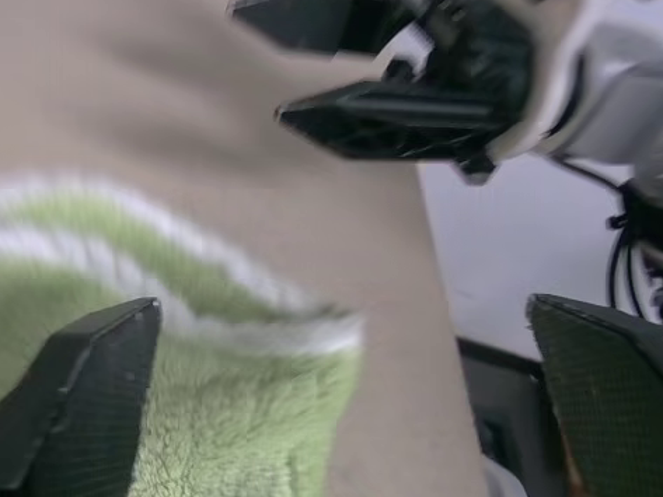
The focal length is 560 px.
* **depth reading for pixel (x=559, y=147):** 25.9 cm.
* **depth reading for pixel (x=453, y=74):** 20.4 cm.
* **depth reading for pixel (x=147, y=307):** 9.6 cm.
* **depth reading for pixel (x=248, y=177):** 28.3 cm.
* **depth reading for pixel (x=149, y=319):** 9.6 cm.
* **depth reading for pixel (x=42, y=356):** 6.9 cm.
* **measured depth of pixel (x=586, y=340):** 8.5 cm.
